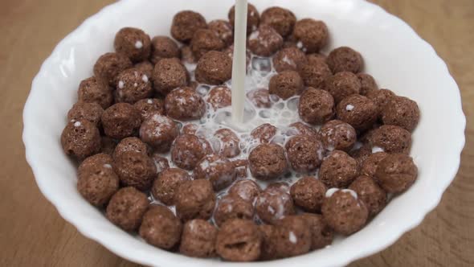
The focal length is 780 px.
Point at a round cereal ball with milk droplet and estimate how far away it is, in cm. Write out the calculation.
Location: (345, 211)
Opposite edges: (327, 194), (361, 227)
Size in the image = √((361 − 327)² + (227 − 194)²) = 47 px
True size ≈ 1.3 cm
Distance = focal length × true size / size in the image = 780 × 1.3 / 47 = 21.6 cm
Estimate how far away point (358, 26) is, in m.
0.269
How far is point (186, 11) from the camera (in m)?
0.272
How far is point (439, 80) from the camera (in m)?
0.241
